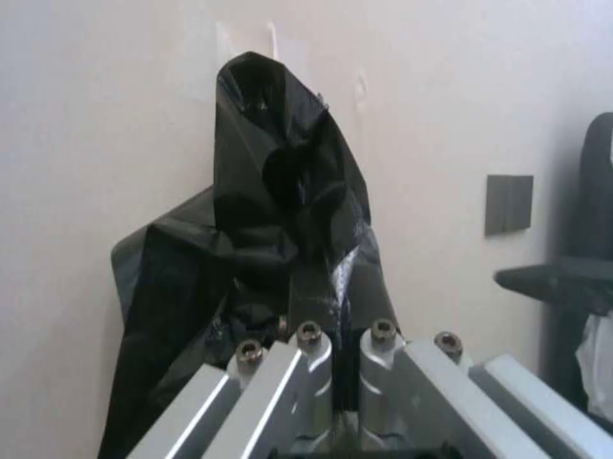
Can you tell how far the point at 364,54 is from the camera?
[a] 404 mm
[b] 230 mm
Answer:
a
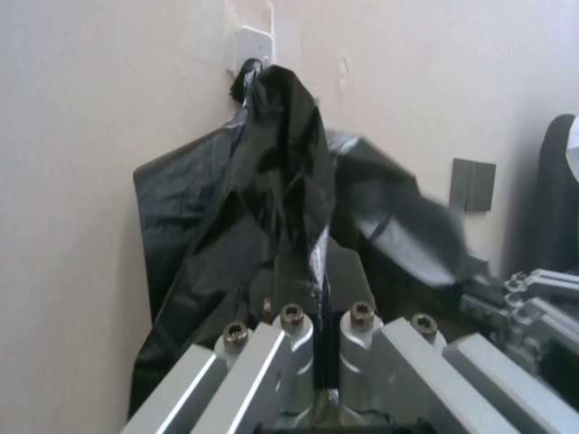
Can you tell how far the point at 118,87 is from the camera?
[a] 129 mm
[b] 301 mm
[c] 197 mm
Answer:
b
